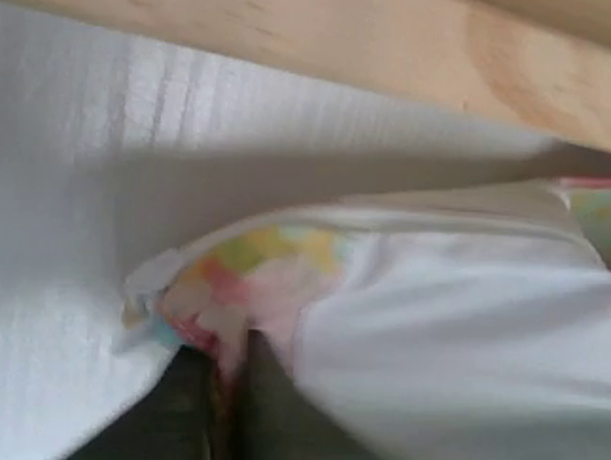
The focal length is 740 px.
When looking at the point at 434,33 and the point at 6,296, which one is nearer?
the point at 434,33

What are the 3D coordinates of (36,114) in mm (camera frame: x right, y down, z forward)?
(-52, -23, 142)

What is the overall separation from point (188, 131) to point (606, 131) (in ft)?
0.269

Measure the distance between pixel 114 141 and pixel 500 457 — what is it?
121 mm

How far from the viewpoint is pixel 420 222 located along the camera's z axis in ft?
0.580

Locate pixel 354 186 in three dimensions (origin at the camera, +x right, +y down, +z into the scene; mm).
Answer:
(12, -11, 187)

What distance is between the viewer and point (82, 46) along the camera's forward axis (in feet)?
0.465

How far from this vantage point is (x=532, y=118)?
137mm

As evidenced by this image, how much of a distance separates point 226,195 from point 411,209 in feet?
0.143

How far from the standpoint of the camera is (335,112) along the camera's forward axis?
6.92 inches

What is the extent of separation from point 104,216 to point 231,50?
64mm

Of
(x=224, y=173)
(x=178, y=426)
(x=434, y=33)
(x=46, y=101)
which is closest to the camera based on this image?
(x=178, y=426)

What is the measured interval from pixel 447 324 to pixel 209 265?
61 mm

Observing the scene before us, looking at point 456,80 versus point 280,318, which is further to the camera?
point 280,318

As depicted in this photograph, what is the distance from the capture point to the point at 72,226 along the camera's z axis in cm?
15.4

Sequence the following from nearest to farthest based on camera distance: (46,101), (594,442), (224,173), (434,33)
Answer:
(434,33)
(46,101)
(224,173)
(594,442)

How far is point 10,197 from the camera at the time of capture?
0.145 m

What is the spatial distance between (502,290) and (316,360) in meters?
0.050

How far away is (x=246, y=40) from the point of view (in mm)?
106

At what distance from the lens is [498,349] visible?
0.184 metres

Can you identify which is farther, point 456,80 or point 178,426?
point 456,80

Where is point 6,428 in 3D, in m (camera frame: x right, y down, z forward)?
(-0.068, 0.045, 0.163)

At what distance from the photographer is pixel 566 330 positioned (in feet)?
0.625
